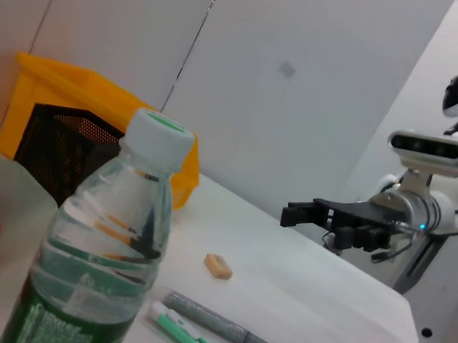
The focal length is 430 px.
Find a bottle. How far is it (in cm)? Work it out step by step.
Position in the image: (101, 258)
Endpoints: (53, 217), (160, 262)
Span in the image = sqrt((160 - 53)**2 + (262 - 217)**2) = 116 px
Real span ~ 5.4 cm
Depth = focal length * real span / span in the image = 430 * 5.4 / 116 = 20.0 cm
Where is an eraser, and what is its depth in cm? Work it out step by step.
Position in the image: (218, 266)
Endpoints: (208, 254), (227, 280)
Span in the image = sqrt((227 - 208)**2 + (280 - 254)**2) = 32 px
Real span ~ 3.7 cm
Depth = focal length * real span / span in the image = 430 * 3.7 / 32 = 49.7 cm
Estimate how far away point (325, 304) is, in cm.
57.2
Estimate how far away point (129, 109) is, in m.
0.61
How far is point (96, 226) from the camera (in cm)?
19.6
